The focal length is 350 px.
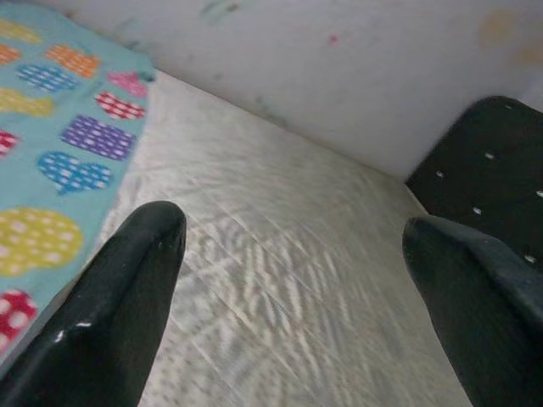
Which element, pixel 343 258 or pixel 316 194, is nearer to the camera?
pixel 343 258

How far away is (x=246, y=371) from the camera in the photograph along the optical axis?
1.659ft

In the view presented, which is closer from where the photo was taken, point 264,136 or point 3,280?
point 3,280

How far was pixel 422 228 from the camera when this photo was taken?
0.306 feet

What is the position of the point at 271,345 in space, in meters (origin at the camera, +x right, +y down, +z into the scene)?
(-0.007, 0.236, 0.565)

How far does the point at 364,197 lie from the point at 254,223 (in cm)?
63.0

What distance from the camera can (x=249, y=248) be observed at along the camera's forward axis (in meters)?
0.73

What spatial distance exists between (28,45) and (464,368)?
1.16 m

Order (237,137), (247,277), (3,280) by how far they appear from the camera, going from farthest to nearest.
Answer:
1. (237,137)
2. (247,277)
3. (3,280)

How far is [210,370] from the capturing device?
48.1 centimetres

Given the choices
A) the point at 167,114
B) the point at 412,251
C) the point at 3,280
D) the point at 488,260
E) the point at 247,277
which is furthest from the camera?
the point at 167,114

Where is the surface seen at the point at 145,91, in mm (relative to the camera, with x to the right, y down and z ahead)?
(-397, -340, 1051)

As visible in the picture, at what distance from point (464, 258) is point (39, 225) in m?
0.60

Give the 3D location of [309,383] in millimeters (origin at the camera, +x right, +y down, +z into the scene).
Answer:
(54, 288, 543)

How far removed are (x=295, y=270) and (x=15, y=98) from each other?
2.274 feet

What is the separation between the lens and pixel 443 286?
8.1cm

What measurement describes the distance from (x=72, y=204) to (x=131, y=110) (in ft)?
1.40

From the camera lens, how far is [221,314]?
0.56 metres

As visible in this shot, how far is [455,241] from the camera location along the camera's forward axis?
0.08 meters

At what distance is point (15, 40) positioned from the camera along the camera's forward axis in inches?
34.81

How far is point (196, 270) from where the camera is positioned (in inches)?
24.03

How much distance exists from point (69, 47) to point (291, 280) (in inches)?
36.53

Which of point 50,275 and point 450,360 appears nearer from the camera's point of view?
point 450,360
